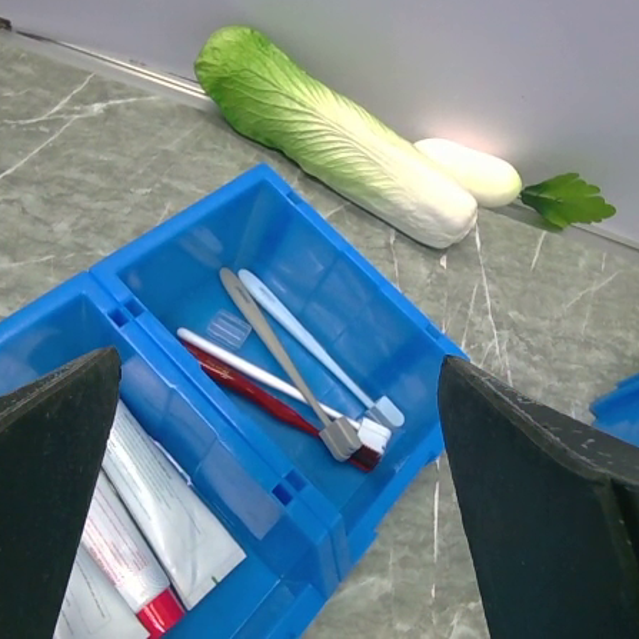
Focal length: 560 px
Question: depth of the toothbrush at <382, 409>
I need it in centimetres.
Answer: 44.0 centimetres.

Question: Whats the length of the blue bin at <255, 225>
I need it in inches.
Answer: 9.5 inches.

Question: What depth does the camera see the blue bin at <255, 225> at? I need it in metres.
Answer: 0.436 metres.

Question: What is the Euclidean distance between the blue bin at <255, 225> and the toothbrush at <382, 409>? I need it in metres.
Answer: 0.175 metres.

